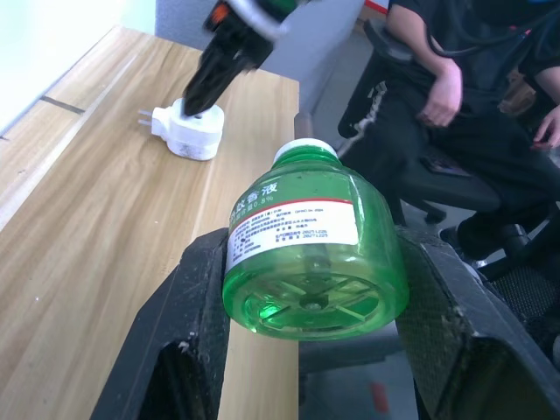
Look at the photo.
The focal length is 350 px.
Does a 82 mm opening suffice to grasp the small bright green liquid bottle @ (311,241) across its width?
[A] Yes
[B] No
A
Which of the small bright green liquid bottle @ (311,241) and the seated person @ (454,79) is the camera farther from?
[A] the small bright green liquid bottle
[B] the seated person
B
distance the small bright green liquid bottle @ (311,241) and the seated person @ (454,79)
[A] 969 mm
[B] 2341 mm
[C] 1506 mm
[D] 3638 mm
A
From the image, estimate how long the small bright green liquid bottle @ (311,241) really is.
[A] 120 mm
[B] 55 mm
B
